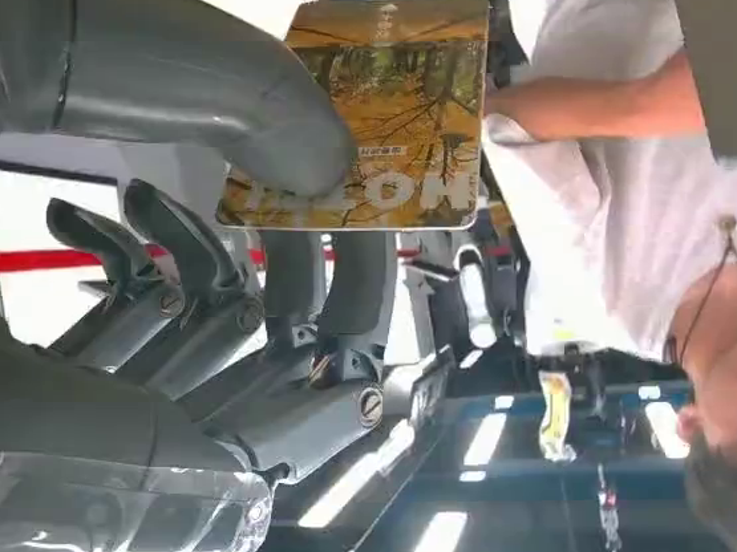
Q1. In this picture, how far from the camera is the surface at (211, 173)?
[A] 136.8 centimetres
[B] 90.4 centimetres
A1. [A]

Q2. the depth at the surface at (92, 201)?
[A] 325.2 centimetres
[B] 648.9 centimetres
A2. [A]

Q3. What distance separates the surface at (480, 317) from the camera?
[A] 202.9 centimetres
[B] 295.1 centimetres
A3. [A]

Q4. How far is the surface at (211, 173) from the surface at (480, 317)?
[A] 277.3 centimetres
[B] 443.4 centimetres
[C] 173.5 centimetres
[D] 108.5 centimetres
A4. [D]

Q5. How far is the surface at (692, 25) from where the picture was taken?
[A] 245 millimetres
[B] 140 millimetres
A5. [A]

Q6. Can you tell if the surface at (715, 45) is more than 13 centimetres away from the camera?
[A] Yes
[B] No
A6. [A]

